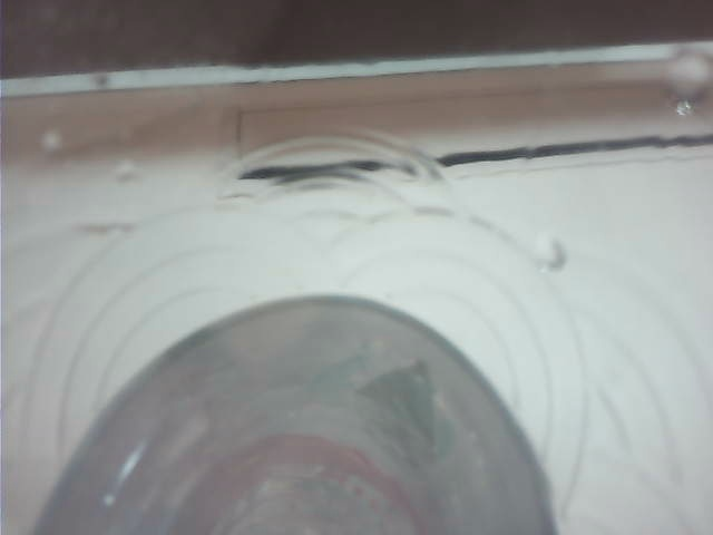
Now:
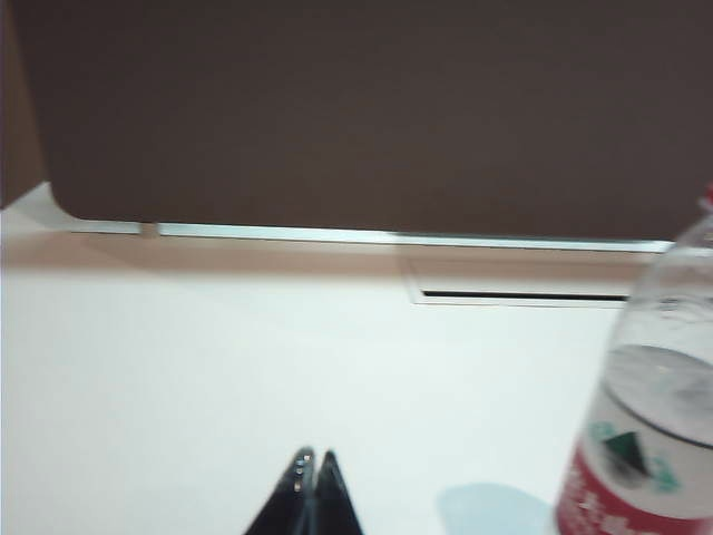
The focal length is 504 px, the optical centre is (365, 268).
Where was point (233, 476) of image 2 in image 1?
out of view
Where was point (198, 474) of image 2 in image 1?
out of view
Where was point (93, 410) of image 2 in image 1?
out of view
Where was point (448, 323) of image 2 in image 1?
[252, 241]
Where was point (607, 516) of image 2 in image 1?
out of view
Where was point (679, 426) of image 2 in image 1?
out of view
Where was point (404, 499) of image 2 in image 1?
out of view
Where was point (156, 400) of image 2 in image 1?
out of view
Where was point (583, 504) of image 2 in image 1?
out of view
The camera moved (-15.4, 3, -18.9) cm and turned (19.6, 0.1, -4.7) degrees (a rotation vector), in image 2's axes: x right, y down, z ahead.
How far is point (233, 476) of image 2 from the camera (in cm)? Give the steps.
Match in image 1: out of view, so can't triangulate
Depth ≈ 31.2 cm
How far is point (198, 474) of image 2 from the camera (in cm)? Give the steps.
Match in image 1: out of view, so can't triangulate
Depth ≈ 31.1 cm
